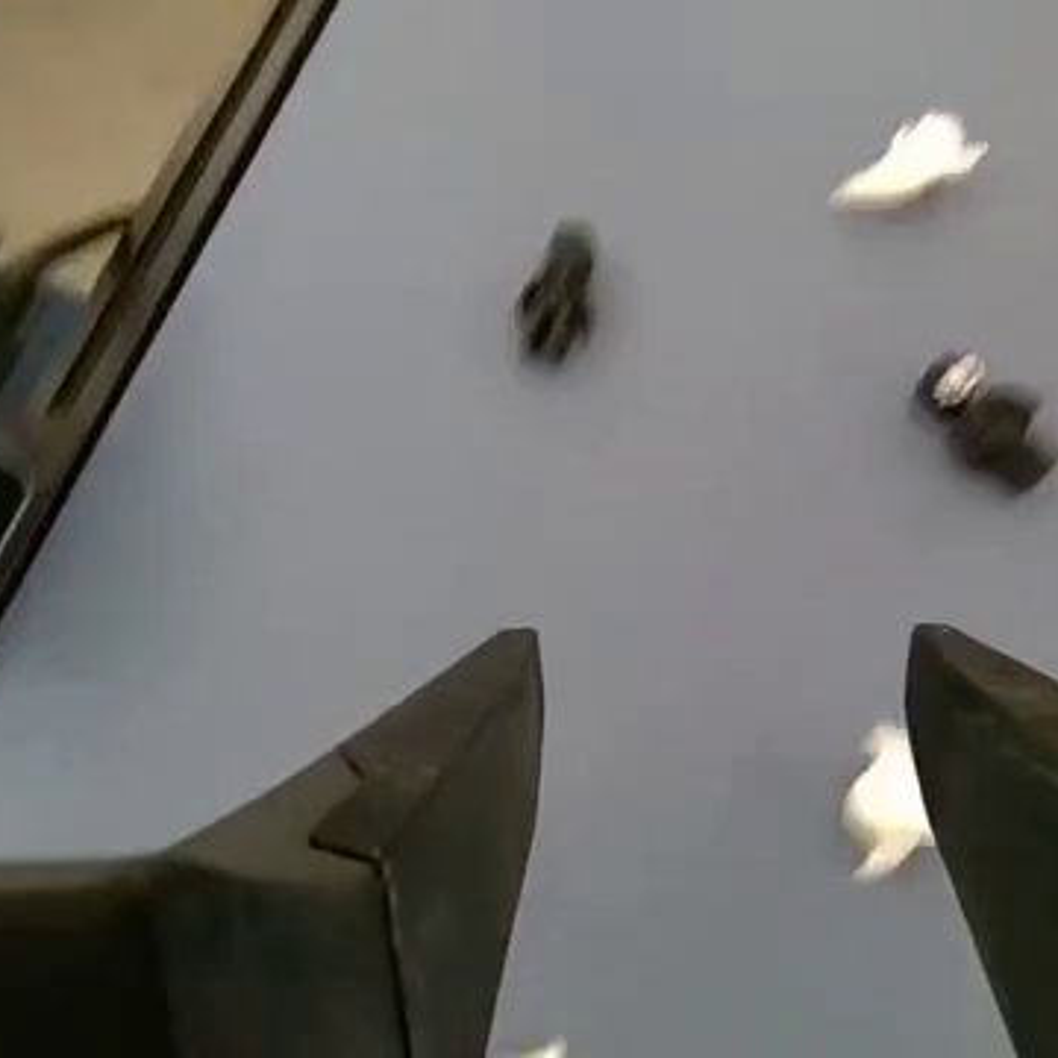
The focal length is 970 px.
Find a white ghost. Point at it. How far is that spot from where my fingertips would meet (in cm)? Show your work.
Where the fingertips would meet: pixel (729, 692), depth ≈ 10.9 cm
White ghost: pixel (927, 160), depth ≈ 24.1 cm
Ahead = object depth - fingertip depth = 24.1 - 10.9 = 13.2 cm
Right of the fingertips ≈ 6.3 cm
Down from the fingertips ≈ -11.1 cm
Distance = sqrt(ahead^2 + right^2 + down^2) = sqrt(13.2^2 + 6.3^2 + (-11.1)^2) = 18.4 cm
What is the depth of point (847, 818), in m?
0.189
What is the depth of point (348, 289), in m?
0.245
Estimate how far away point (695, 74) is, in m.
0.269
